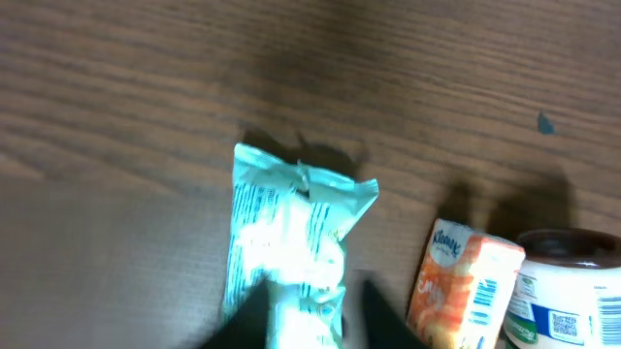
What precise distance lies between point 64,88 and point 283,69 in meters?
0.13

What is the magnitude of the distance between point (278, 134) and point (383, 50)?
0.276ft

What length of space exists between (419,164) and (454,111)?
0.136 feet

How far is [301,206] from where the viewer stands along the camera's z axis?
5.70 inches

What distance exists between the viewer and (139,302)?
190mm

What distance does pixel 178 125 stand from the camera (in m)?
0.19

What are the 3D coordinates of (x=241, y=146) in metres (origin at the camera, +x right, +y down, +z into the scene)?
(-0.038, -0.015, 0.169)

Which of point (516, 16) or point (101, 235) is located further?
point (516, 16)

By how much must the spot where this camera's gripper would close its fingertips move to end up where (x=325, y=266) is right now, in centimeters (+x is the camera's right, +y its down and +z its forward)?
(0.7, 1.0, 5.4)

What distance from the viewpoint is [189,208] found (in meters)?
0.19

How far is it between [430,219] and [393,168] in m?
0.04

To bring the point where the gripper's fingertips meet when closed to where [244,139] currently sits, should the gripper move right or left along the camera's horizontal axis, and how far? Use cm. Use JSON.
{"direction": "left", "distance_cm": 4.0}

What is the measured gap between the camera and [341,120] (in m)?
0.20

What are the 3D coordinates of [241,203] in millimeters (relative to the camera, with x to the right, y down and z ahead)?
(-34, 13, 150)

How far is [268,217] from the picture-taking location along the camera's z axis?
14.6 centimetres

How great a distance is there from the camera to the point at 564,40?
0.21 meters

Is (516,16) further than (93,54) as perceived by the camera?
Yes

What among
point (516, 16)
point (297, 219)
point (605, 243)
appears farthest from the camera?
point (516, 16)

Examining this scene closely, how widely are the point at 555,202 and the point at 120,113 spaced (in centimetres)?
28.9

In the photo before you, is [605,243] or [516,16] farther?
[516,16]

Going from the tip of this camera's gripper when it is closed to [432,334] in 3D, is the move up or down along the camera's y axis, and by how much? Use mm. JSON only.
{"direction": "down", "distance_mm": 56}

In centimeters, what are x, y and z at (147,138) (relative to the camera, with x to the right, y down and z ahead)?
(-9.8, -2.2, 18.5)

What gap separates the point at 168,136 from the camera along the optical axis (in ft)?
0.61

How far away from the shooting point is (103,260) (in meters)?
0.19

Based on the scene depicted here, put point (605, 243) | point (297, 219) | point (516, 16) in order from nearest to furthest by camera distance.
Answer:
point (297, 219) < point (605, 243) < point (516, 16)

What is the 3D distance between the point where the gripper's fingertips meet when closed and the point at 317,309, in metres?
0.06

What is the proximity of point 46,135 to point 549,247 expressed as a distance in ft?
0.96
